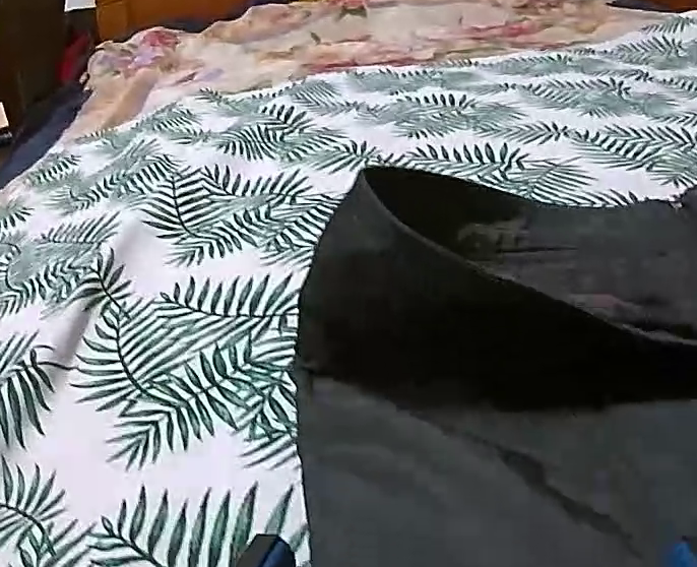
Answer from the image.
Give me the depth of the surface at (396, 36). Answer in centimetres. 126.9
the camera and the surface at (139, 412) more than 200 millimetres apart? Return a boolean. true
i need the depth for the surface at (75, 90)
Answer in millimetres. 1254
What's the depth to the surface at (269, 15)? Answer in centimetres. 145.4
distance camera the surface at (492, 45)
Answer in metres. 1.056
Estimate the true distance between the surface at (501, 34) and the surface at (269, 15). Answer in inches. 23.4
